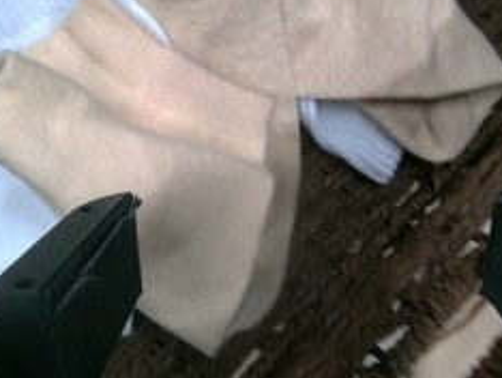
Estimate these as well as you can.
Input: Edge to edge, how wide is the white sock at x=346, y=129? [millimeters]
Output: 19 millimeters
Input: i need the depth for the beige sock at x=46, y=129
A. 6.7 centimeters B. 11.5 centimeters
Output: B
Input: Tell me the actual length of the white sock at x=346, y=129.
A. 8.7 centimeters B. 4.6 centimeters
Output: B
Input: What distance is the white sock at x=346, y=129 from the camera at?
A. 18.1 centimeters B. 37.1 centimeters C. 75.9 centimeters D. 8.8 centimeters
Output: A
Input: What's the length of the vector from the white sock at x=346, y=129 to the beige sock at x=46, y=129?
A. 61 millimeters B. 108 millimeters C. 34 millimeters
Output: B
